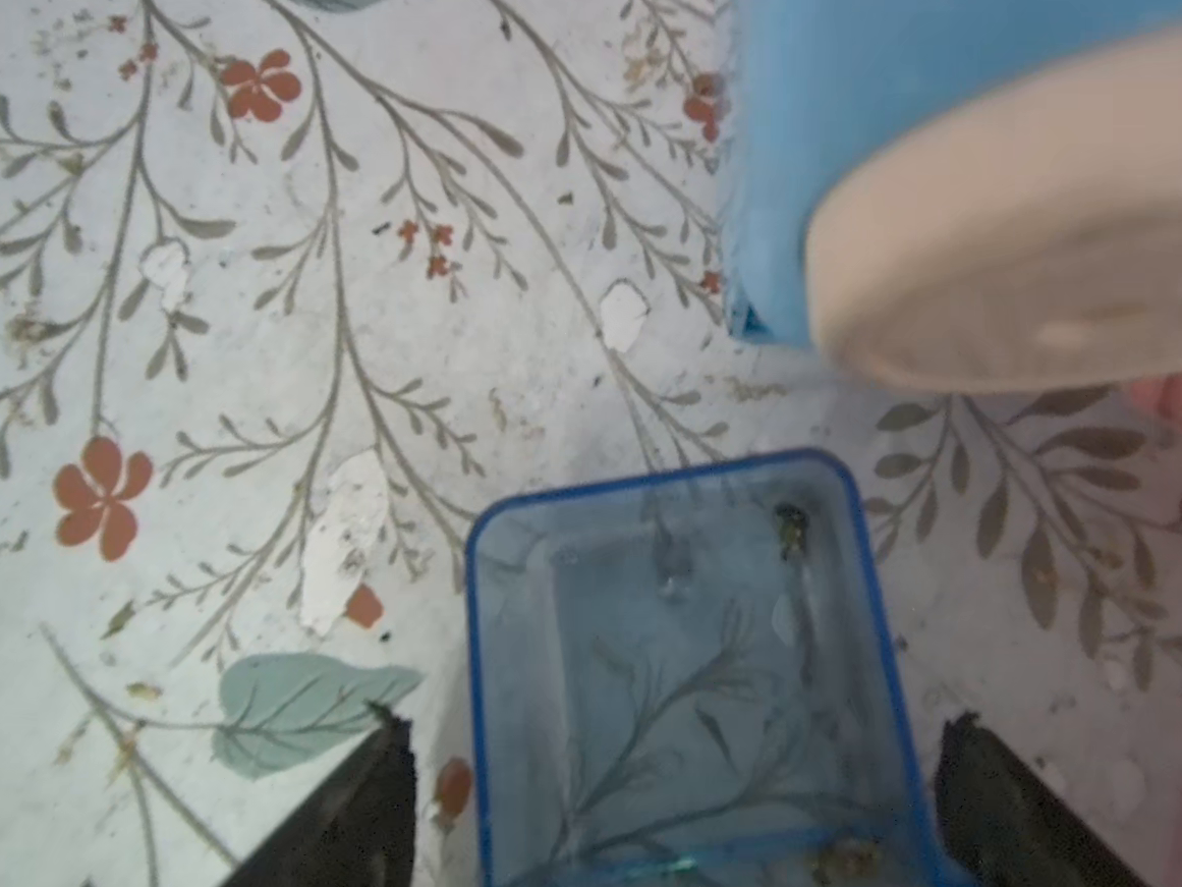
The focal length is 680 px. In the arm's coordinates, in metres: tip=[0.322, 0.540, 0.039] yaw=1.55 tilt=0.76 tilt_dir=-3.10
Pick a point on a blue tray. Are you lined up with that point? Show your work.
Blue tray: at (665, 609)
Where the gripper would land if lowered vertically: (688, 759)
Gap right in the image ≈ -0.003 m
Gap up in the image ≈ 0.021 m
Image right, in the arm's axes = (cos(yaw), sin(yaw)) = (cos(1.55), sin(1.55)) = (0.021, 1.000)
Image up, in the arm's axes = (-sin(yaw), cos(yaw)) = (-1.000, 0.021)
Move = gap right * image right + gap up * image up = -0.003 * (0.021, 1.000) + 0.021 * (-1.000, 0.021) = (-0.021, -0.003) m
Target = tip + move = (0.322, 0.540) + (-0.021, -0.003) = (0.301, 0.537) m
Length of the move = sqrt((-0.021)^2 + (-0.003)^2) = 0.021 m
Lined up (within 0.02 m)? 0.021 >= 0.02, so no
